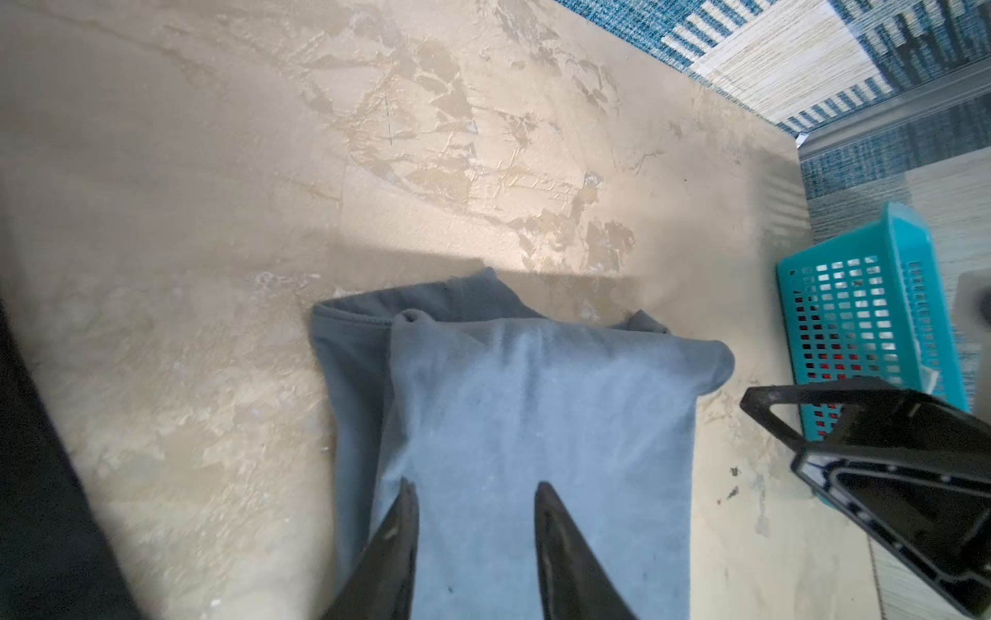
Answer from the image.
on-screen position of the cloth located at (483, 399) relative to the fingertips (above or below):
above
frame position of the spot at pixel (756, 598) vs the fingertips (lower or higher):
lower
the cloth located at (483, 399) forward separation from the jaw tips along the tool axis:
5.9 cm
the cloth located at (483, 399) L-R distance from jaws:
right 0.4 cm
